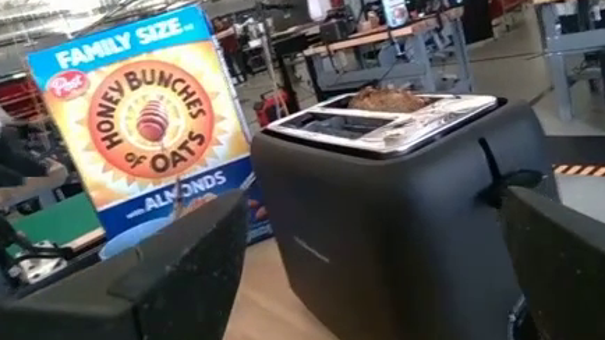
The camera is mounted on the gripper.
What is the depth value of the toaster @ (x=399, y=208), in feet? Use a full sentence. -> The toaster @ (x=399, y=208) appears at a camera distance of 0.8ft.
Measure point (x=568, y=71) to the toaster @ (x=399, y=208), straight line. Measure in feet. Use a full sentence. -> Taking depth into account, point (x=568, y=71) and the toaster @ (x=399, y=208) are 10.5ft apart.
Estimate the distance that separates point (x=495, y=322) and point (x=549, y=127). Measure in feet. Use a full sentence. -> From point (x=495, y=322) to point (x=549, y=127) it is 9.4ft.
